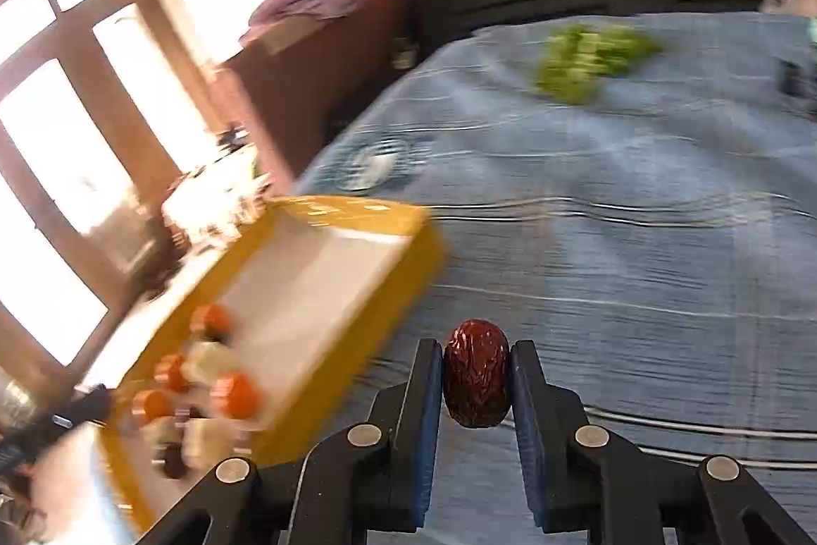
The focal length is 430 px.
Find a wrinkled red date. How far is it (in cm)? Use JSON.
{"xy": [475, 383], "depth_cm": 11.0}
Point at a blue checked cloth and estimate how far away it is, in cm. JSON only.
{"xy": [724, 276], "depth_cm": 23.1}
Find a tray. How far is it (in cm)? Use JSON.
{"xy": [407, 247], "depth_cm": 29.8}
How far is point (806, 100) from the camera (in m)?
0.309
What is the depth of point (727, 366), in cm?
19.2
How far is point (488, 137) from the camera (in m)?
0.445
